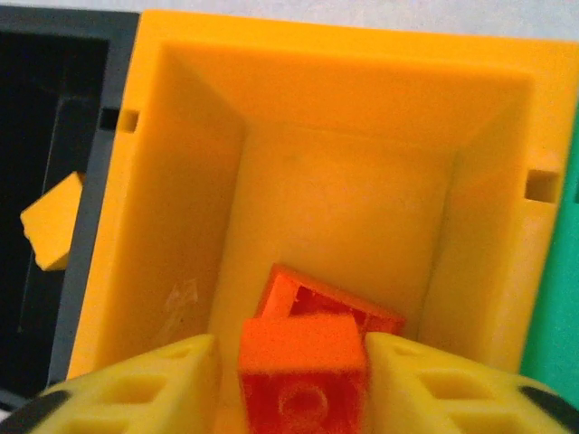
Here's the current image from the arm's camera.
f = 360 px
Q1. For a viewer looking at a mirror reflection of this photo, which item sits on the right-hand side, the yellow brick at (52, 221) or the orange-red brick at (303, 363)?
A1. the yellow brick

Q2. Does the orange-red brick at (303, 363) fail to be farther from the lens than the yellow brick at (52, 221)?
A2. yes

